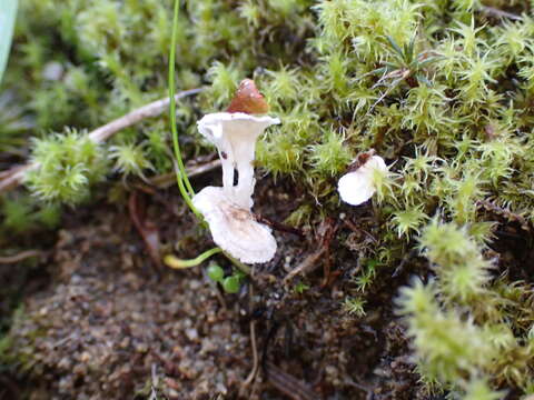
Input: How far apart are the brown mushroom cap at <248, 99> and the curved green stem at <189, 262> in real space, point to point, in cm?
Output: around 2.4 centimetres
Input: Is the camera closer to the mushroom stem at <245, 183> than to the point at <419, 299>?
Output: no
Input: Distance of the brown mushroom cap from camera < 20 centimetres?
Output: yes
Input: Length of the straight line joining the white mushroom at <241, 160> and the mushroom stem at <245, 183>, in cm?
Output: around 0.4 centimetres
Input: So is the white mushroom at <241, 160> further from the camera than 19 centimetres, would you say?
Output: no
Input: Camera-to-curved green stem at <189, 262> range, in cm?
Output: around 10.8 centimetres
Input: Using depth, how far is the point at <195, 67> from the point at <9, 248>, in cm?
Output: around 4.8 centimetres
